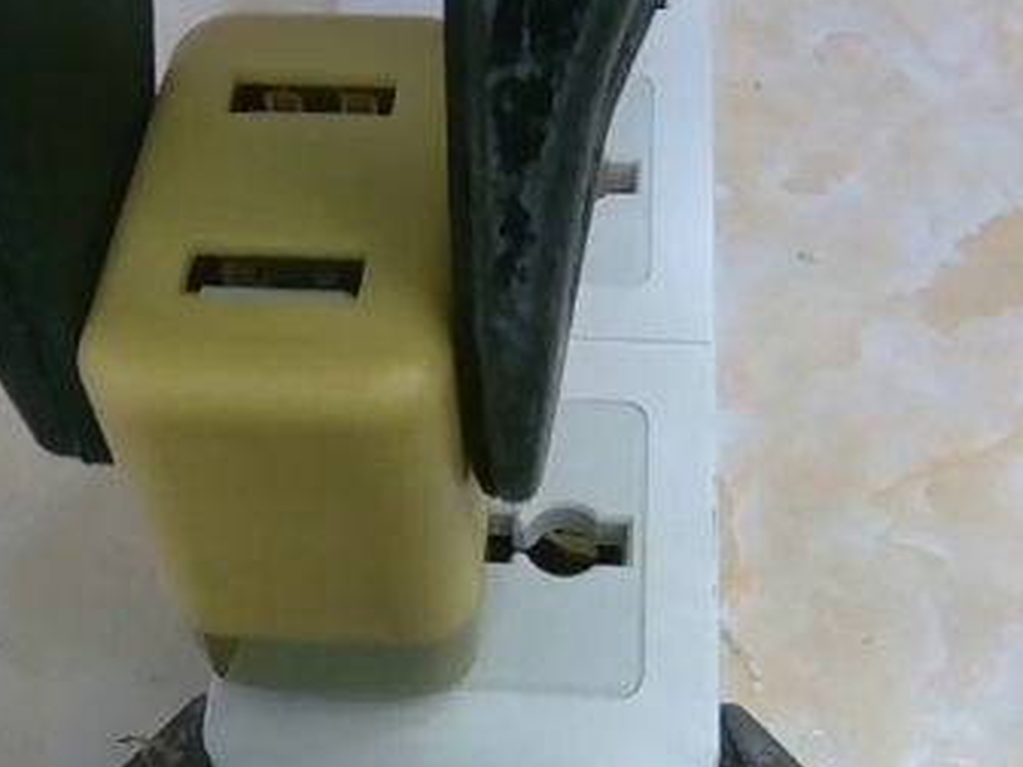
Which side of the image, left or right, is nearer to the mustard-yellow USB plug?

left

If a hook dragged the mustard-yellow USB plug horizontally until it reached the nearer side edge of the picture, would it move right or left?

left

